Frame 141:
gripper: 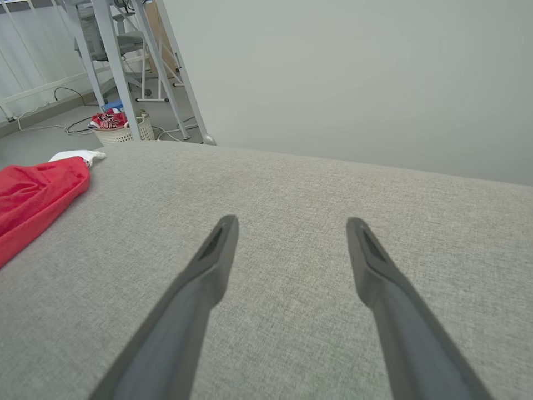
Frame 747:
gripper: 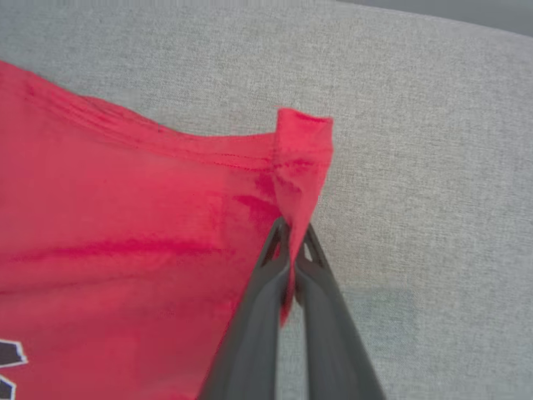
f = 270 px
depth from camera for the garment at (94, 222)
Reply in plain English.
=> The estimated depth of the garment at (94, 222) from the camera is 154 mm.
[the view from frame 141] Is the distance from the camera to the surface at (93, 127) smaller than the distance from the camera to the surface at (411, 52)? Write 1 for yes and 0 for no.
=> 0
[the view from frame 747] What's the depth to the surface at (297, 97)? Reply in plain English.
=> The surface at (297, 97) sits 168 mm from the camera.
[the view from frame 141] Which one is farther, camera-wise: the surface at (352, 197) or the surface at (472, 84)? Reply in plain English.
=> Of the surface at (352, 197) and the surface at (472, 84), the more distant from the viewpoint is the surface at (472, 84).
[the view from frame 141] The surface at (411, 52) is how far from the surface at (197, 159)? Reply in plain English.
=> The distance from the surface at (197, 159) to the surface at (411, 52) is 349 mm.
